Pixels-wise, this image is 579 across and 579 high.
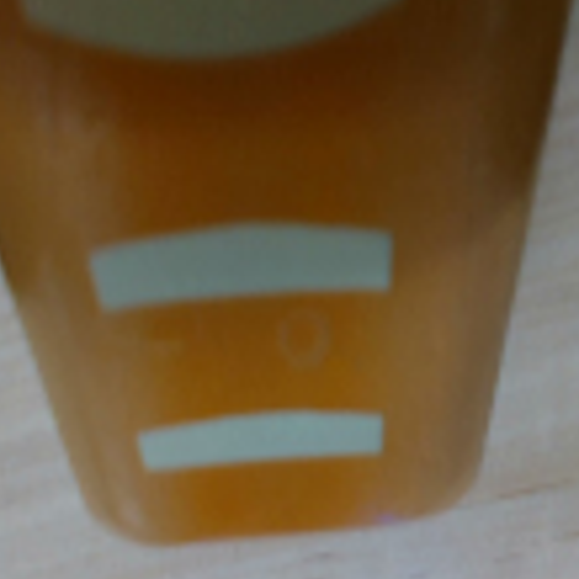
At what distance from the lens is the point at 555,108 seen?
2.89 inches

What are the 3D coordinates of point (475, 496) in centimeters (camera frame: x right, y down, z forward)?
(3.2, 2.7, 11.4)

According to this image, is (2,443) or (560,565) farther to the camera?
(560,565)

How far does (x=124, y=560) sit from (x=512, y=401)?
0.235ft

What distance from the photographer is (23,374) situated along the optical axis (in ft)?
0.306

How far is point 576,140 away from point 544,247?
12 millimetres

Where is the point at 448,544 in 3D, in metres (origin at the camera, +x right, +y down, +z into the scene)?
(0.030, 0.035, 0.122)

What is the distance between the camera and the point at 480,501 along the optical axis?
115 millimetres

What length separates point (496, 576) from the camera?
0.423 ft

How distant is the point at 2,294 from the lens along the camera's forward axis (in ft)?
0.280

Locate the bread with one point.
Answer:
[284, 257]

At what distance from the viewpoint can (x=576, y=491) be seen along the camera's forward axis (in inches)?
4.49

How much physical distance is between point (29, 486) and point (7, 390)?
0.018 metres

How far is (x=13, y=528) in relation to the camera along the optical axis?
11.4 centimetres

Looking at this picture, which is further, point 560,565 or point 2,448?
point 560,565

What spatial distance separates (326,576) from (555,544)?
0.141 ft

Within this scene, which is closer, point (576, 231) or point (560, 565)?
point (576, 231)

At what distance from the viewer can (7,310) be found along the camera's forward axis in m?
0.087
